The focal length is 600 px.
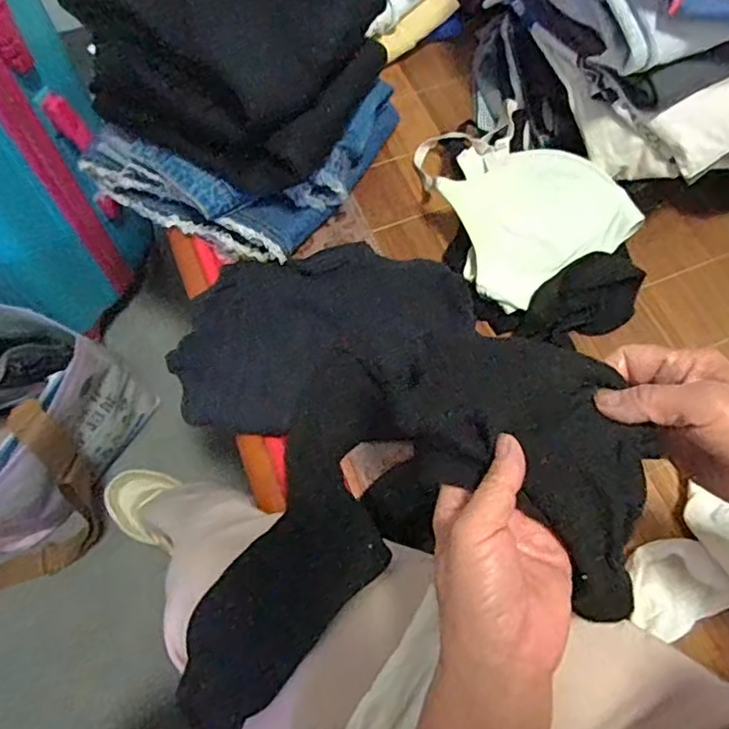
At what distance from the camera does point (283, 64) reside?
1.663 ft

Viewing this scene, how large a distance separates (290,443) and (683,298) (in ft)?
1.375

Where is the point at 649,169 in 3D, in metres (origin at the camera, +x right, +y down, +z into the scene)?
(0.269, -0.185, 0.564)

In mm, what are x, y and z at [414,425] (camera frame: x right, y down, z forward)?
(43, 51, 526)

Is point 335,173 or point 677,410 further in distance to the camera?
point 335,173

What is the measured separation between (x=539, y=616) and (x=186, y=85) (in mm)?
462

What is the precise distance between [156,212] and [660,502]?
0.554 m

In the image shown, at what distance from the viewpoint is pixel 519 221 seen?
21.43 inches

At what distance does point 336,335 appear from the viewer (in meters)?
0.547

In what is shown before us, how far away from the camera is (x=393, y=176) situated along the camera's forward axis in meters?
0.637

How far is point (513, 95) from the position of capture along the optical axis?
0.636 meters

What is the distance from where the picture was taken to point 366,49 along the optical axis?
1.802 feet

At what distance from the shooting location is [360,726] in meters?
0.355

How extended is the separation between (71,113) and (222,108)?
0.355 meters

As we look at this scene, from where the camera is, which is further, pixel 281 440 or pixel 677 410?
pixel 281 440

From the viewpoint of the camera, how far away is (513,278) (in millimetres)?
544

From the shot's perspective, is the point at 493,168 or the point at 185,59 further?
the point at 493,168

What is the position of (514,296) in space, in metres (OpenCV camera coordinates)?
(0.135, -0.063, 0.542)

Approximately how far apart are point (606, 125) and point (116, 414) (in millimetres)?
752

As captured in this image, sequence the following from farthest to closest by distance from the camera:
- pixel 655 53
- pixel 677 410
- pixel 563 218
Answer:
pixel 563 218
pixel 655 53
pixel 677 410

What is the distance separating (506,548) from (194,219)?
1.503 feet

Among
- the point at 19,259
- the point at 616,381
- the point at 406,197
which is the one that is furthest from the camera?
the point at 19,259

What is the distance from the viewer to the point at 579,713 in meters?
0.369
